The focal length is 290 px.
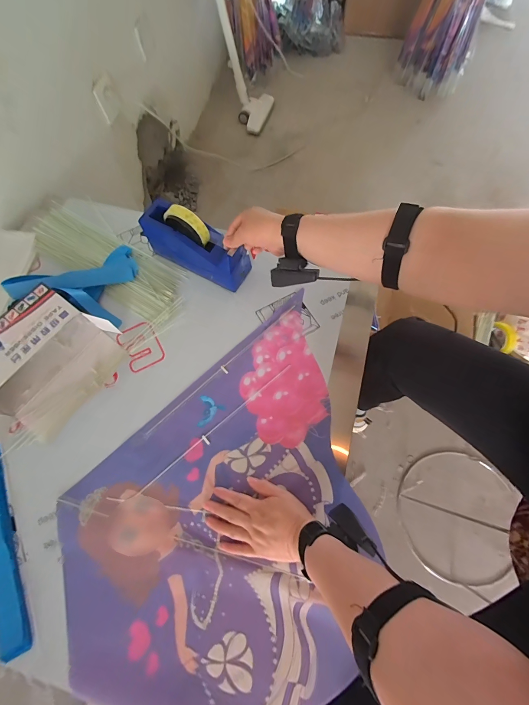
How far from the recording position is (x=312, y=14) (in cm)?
135.8

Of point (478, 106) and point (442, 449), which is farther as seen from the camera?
point (478, 106)

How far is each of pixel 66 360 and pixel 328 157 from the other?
4.331 feet

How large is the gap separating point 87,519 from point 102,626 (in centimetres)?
13.9

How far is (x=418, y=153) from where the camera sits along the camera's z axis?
50.03 inches

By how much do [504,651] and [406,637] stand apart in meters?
0.059

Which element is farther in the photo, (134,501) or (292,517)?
(134,501)

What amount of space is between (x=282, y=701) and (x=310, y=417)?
0.375 metres

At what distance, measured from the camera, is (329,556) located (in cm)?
34.4

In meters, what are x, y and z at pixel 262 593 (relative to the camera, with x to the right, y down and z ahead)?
(-0.003, 0.352, 0.426)

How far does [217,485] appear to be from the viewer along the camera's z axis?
474mm

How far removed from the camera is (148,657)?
0.401m

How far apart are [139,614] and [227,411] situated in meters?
0.310

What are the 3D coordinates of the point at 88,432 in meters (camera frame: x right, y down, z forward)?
(-0.300, 0.137, 0.497)

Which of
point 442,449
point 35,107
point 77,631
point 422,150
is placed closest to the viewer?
point 77,631

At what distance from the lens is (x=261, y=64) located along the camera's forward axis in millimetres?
1325

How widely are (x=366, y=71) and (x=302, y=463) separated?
1.797 metres

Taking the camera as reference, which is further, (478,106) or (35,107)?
(478,106)

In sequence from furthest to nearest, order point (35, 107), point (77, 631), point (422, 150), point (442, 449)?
point (422, 150) → point (35, 107) → point (442, 449) → point (77, 631)

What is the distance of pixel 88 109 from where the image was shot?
106.6 cm

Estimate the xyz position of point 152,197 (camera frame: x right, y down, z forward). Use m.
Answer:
(-0.435, -0.606, 1.136)

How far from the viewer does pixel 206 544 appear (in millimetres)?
448

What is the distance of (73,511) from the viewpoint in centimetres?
46.4
